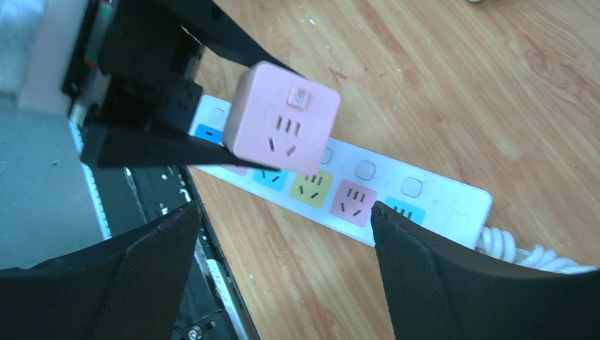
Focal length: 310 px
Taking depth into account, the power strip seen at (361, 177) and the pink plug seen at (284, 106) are 118 millimeters apart.
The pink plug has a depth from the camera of 185 millimeters.
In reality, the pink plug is 66 millimeters wide.
